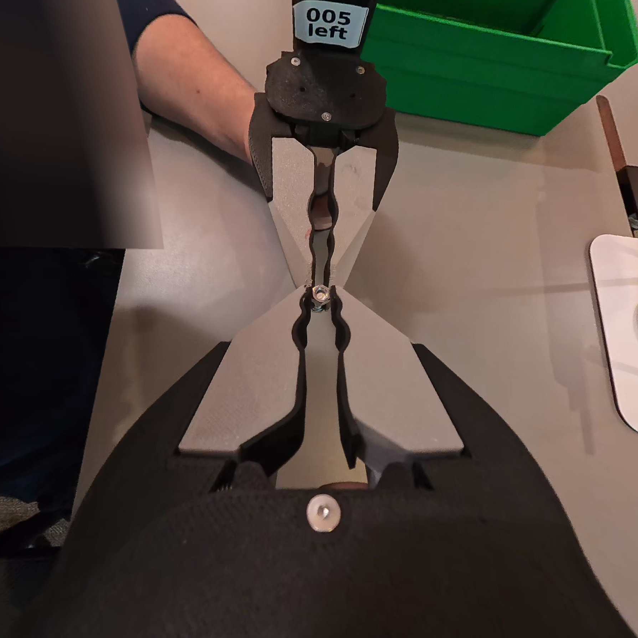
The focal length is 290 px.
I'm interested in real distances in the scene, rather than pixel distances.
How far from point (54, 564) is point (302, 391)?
1.224ft

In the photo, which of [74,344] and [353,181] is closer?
[353,181]

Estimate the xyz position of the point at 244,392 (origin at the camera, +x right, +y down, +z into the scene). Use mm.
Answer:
(-20, 20, 77)

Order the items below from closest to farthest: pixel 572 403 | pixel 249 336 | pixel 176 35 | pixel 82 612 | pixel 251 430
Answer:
pixel 82 612, pixel 251 430, pixel 249 336, pixel 176 35, pixel 572 403

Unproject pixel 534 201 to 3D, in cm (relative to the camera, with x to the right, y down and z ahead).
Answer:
(26.4, -14.3, 34.8)

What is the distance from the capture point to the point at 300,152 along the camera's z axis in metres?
0.169

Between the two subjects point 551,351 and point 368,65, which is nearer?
point 368,65

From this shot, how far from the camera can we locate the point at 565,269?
0.329m

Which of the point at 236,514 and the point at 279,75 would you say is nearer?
the point at 236,514

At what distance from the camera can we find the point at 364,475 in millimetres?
256

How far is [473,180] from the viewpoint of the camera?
1.136ft

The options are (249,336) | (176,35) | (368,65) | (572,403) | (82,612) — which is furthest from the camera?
(572,403)

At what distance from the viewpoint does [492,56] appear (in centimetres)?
28.0

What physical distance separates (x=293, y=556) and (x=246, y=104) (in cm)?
31.2

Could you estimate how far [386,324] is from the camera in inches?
4.12

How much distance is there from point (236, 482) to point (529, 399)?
1.075 ft

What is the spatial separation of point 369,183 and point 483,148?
0.293 metres

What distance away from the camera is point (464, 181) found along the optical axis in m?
0.344

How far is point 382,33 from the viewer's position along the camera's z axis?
271mm

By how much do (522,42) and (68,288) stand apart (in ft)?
1.649

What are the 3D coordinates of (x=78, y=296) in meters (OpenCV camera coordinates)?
(-0.255, -0.023, 0.306)

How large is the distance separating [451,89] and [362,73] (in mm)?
215

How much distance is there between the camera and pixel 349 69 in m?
0.177
